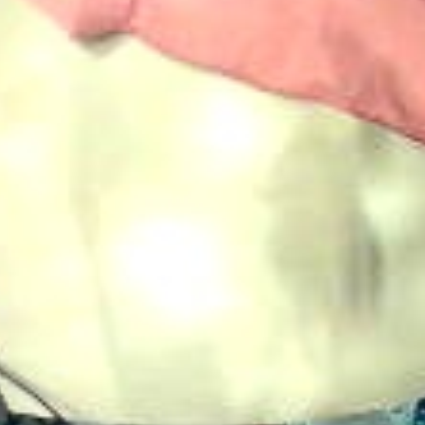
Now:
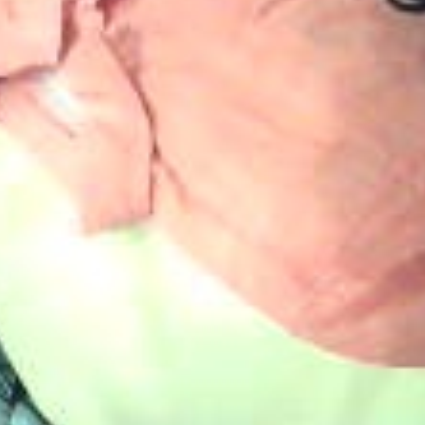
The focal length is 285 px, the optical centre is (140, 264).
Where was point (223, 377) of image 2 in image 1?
[168, 243]
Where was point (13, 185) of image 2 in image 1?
[10, 88]
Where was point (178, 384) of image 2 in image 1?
[126, 259]
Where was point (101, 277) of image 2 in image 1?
[74, 159]
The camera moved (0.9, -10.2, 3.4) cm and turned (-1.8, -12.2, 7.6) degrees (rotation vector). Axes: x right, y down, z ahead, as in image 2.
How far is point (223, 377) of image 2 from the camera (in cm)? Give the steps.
In image 1: (168, 243)
Lens distortion: too large to triangulate
Estimated depth: about 17.4 cm
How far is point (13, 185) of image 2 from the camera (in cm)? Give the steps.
In image 1: (10, 88)
Lens distortion: too large to triangulate
Estimated depth: about 23.0 cm
